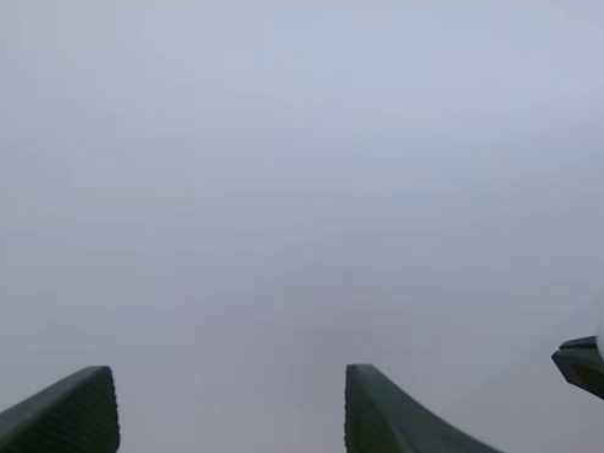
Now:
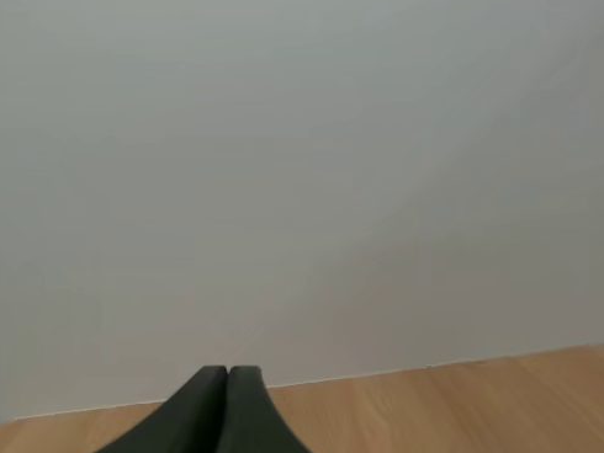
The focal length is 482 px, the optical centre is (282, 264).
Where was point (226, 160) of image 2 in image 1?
[210, 439]
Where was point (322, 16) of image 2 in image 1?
[304, 335]
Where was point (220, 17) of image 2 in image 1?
[218, 330]
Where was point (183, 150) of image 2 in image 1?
[173, 428]
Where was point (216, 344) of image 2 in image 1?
out of view
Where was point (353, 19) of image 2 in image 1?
[329, 338]
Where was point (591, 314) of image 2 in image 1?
out of view
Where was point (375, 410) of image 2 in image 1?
out of view
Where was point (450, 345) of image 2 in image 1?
out of view
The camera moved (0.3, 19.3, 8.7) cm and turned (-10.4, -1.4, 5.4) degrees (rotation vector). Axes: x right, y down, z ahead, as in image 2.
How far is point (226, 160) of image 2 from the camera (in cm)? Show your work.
In image 1: (210, 439)
Lens distortion: small
With the camera's turn undone = (210, 439) rotated by (10.4, 1.4, -5.4) degrees = (237, 350)
Parallax in y = 350 - 160 = 190 px
Pixels from centre = 350 - 264 = 86 px
Depth = (focal length * move down - pixels from centre * move ahead) / parallax = (482 * 19.3 - 86 * 8.7) / 190 = (9302.6 - 748.2) / 190 = 8554.4 / 190 = 45.0 cm
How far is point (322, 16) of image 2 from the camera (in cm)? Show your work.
In image 1: (304, 335)
Lens distortion: small
With the camera's turn undone = (304, 335) rotated by (10.4, 1.4, -5.4) degrees = (318, 244)
Parallax in y = 244 - 16 = 228 px
Pixels from centre = 244 - 264 = -20 px
Depth = (focal length * move down - pixels from centre * move ahead) / parallax = (482 * 19.3 - (-20) * 8.7) / 228 = (9302.6 - (-174)) / 228 = 9476.6 / 228 = 41.6 cm
